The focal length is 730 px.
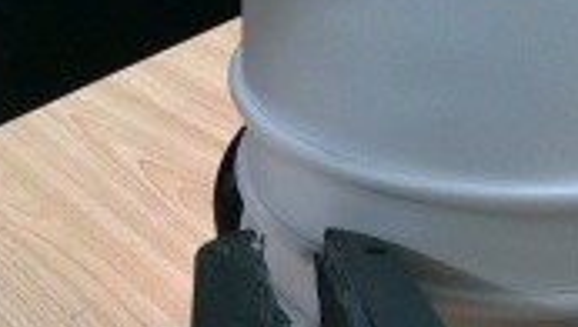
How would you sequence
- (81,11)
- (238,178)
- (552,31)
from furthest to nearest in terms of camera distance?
1. (81,11)
2. (238,178)
3. (552,31)

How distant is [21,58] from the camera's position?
1.15m

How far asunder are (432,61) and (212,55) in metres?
0.42

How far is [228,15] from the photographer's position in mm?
1362

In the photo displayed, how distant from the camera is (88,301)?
0.30 metres

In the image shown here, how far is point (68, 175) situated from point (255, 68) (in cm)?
30.8

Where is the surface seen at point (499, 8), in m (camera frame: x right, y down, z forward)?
(0.020, -0.014, 0.072)

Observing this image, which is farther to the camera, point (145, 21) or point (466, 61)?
point (145, 21)

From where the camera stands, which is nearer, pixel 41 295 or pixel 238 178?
pixel 238 178

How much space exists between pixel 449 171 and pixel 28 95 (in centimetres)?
118.6

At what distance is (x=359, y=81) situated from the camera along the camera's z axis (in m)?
0.08

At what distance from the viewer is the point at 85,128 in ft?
1.38

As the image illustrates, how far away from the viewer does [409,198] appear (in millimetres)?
82

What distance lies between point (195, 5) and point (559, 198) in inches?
50.41

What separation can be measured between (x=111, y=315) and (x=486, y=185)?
0.781ft

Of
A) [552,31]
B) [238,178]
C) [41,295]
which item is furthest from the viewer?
[41,295]

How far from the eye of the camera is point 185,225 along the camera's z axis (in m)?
0.34

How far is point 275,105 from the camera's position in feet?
0.30

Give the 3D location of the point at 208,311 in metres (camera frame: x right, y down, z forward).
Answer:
(-0.009, 0.017, 0.080)

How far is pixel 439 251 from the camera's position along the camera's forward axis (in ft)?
0.27

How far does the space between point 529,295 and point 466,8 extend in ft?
0.11

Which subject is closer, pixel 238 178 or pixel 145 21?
pixel 238 178

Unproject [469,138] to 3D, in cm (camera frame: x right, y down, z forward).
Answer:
(1.8, -0.2, 7.8)
